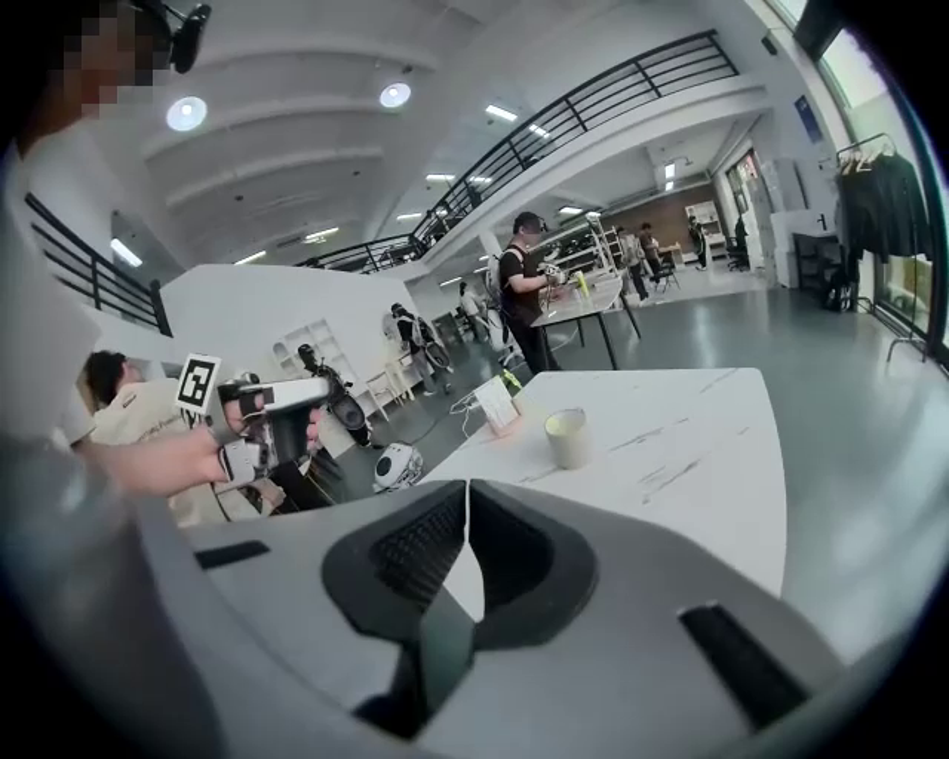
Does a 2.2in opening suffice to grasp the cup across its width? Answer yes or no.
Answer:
no
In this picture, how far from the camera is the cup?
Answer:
approximately 15.1in
